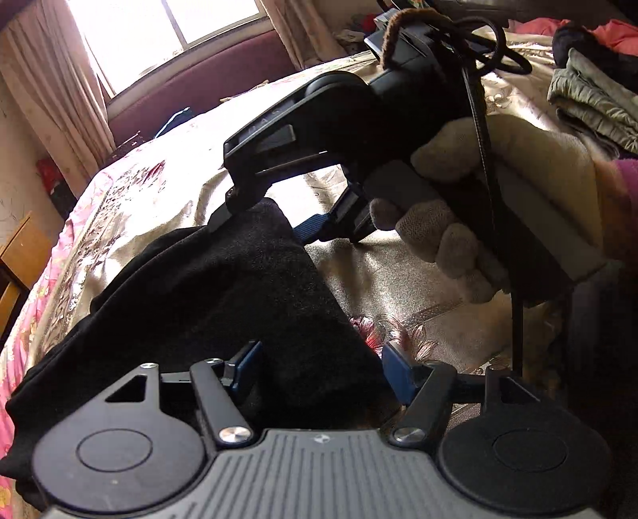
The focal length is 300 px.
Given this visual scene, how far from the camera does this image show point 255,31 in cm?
152.8

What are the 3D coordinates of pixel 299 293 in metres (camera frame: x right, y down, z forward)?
(-0.015, 0.010, 0.185)

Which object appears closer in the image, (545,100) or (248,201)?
(248,201)

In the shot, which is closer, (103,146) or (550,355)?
(550,355)

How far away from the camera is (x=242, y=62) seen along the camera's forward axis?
5.214 ft

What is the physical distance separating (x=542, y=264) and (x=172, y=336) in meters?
0.215

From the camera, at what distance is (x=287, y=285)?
0.625ft

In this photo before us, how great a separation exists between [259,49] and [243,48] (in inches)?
4.45

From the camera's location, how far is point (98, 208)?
64.0 centimetres

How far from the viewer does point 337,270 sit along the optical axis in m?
0.217

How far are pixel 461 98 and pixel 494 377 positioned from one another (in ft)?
0.405

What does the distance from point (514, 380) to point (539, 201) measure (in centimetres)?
7.4

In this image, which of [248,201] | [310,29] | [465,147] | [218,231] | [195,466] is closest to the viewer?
[195,466]

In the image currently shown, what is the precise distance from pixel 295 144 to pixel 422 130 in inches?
2.60

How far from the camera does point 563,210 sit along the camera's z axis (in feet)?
0.305

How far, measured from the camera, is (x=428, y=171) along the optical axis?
4.88 inches

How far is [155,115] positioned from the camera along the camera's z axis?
5.236ft

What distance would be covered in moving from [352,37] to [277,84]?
1.088 meters

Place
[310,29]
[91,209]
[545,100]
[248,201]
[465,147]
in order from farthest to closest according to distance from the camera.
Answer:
[310,29] > [91,209] > [545,100] > [248,201] > [465,147]

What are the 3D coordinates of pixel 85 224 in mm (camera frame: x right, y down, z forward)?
(-648, -144, 613)

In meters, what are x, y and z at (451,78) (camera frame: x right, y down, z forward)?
(0.060, -0.093, 0.107)

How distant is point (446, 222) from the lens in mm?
123

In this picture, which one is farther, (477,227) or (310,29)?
(310,29)
